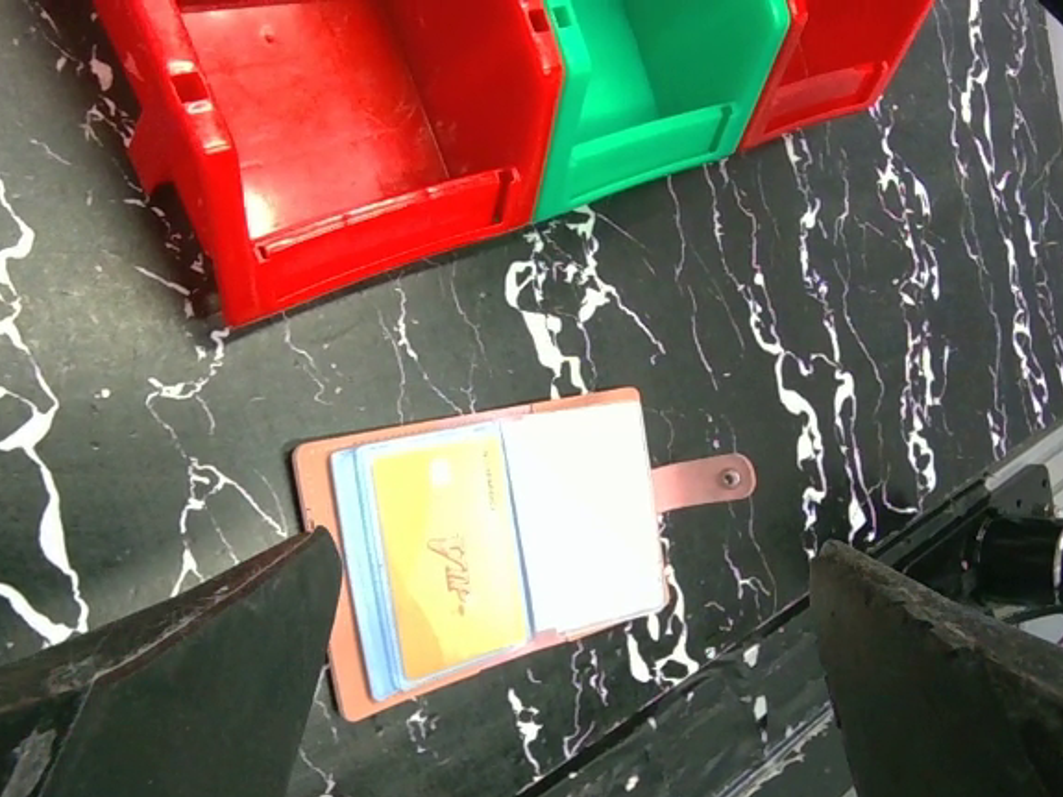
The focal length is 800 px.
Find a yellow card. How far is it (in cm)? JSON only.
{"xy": [440, 485], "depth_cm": 30.7}
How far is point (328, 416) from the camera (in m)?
0.294
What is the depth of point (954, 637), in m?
0.093
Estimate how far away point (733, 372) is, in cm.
41.5
